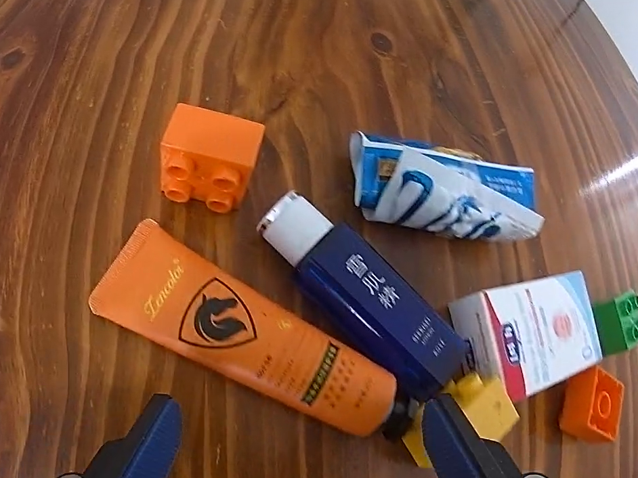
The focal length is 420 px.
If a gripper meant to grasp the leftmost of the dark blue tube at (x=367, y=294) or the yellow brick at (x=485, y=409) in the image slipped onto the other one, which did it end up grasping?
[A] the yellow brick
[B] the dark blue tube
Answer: A
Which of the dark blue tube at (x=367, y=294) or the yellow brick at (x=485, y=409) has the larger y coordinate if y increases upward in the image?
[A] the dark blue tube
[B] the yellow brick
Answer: A
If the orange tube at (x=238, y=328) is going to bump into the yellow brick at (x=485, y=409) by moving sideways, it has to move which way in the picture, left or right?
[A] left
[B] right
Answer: B
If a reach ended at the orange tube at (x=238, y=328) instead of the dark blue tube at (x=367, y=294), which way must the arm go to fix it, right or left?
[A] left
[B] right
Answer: B
